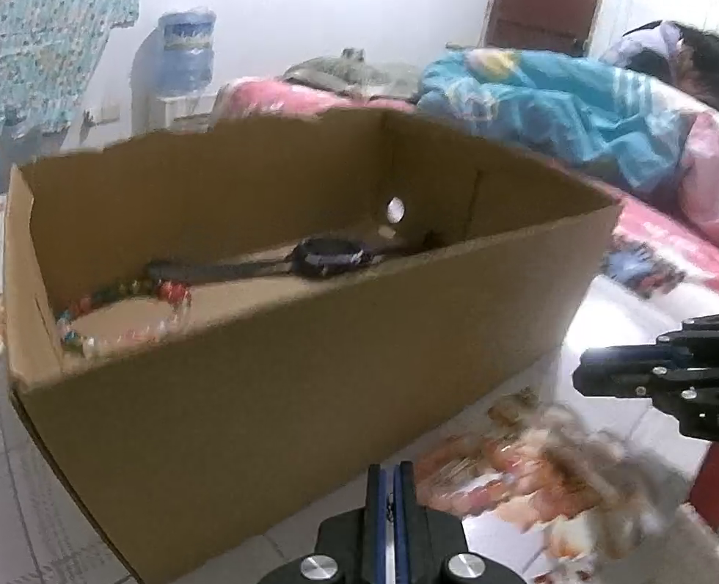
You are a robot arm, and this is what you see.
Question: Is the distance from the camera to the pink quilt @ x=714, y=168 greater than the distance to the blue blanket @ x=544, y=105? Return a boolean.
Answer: False

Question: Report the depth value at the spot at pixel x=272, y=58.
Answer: 1.998 metres.

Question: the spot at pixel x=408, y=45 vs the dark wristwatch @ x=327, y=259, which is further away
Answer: The spot at pixel x=408, y=45.

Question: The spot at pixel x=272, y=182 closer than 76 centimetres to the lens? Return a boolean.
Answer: True

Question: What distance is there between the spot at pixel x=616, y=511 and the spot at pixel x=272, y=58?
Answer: 2.291 metres.

